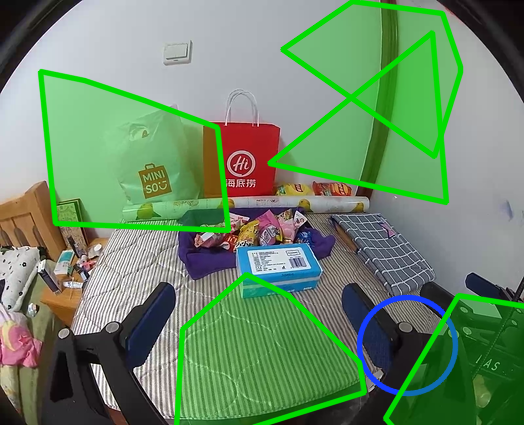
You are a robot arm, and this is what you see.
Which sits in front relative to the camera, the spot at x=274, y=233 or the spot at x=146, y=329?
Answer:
The spot at x=146, y=329.
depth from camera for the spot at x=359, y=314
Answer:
8.7 centimeters.
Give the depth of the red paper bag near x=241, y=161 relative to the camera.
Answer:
57.3 centimeters.
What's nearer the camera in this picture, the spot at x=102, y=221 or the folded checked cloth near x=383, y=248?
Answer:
The folded checked cloth near x=383, y=248.
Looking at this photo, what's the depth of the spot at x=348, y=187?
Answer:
77.2 centimeters.
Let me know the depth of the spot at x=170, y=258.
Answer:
43.7 centimeters.
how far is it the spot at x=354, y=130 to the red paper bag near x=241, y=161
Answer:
50.2 centimeters.
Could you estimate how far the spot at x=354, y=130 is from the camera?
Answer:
68.8 centimeters.
